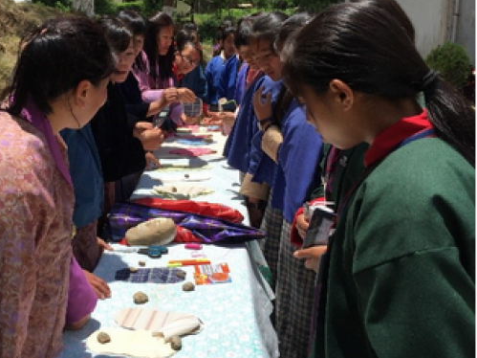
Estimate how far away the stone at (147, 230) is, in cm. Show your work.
Edge pixels: (125, 234), (176, 231)
True size across the line of sight ≈ 20.4 cm
Apparent size = √((176 − 125)² + (234 − 231)²) = 51 px
Focal length ≈ 620 px
Depth = focal length × true size ÷ apparent size = 620 × 20.4 ÷ 51 = 248.0 cm
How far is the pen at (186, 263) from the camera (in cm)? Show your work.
Edge pixels: (167, 263), (210, 261)
True size across the line of sight ≈ 16.2 cm
Apparent size = √((210 − 167)² + (263 − 261)²) = 43 px
Depth = focal length × true size ÷ apparent size = 620 × 16.2 ÷ 43 = 233.6 cm
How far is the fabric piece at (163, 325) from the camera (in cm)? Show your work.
Edge pixels: (115, 317), (199, 328)
True size across the line of sight ≈ 24.9 cm
Apparent size = √((199 − 115)² + (328 − 317)²) = 85 px
Depth = focal length × true size ÷ apparent size = 620 × 24.9 ÷ 85 = 181.6 cm
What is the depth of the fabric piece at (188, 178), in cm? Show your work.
Edge pixels: (160, 177), (210, 178)
True size across the line of sight ≈ 29.4 cm
Apparent size = √((210 − 160)² + (178 − 177)²) = 50 px
Depth = focal length × true size ÷ apparent size = 620 × 29.4 ÷ 50 = 364.6 cm
